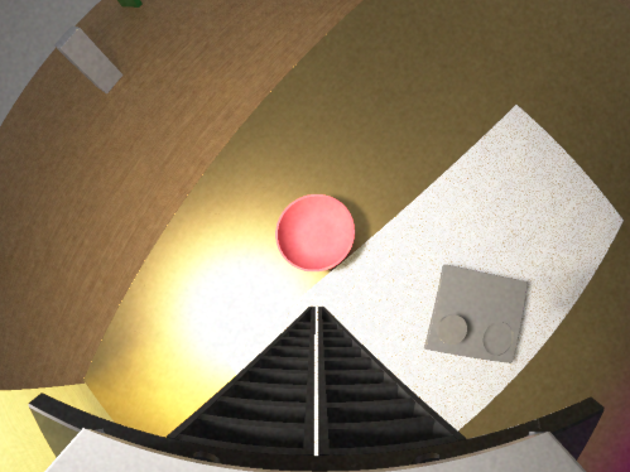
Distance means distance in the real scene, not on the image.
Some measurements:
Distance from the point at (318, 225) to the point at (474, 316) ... 22.6 cm
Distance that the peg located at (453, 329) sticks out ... 1.2 cm
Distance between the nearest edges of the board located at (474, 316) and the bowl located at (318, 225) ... 11.5 cm
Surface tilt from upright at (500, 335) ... 90°
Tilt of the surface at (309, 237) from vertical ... 90°
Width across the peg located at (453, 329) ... 3.5 cm
